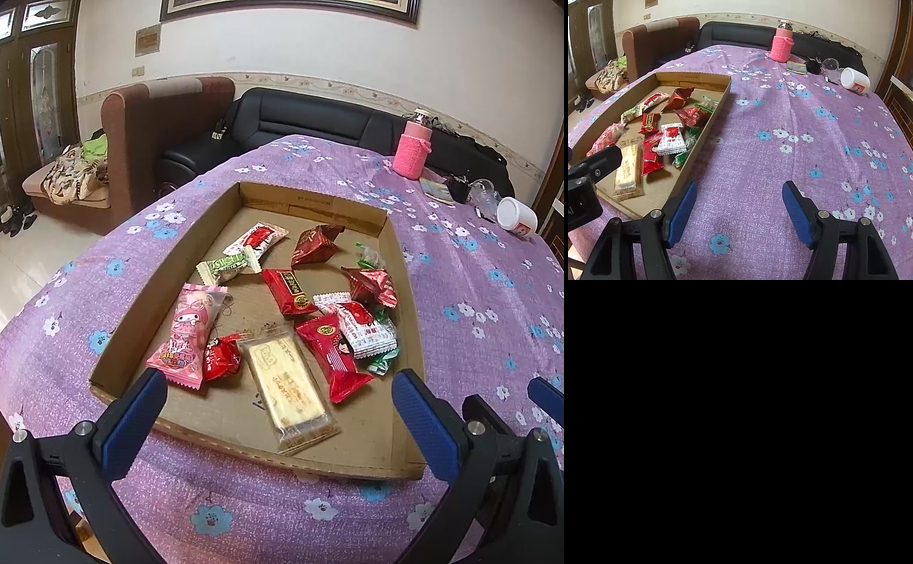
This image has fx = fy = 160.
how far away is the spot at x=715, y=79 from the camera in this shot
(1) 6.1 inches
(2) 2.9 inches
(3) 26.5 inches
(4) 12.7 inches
(4)

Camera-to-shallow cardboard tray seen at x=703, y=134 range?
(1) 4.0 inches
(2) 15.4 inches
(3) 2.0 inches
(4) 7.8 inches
(4)

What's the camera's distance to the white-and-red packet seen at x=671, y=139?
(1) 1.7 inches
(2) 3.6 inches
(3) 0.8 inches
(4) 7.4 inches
(4)

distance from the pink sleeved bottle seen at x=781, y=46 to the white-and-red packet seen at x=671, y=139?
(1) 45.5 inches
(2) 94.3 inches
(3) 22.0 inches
(3)

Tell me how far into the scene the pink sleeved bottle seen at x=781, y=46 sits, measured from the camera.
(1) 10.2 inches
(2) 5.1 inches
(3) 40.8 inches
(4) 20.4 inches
(4)

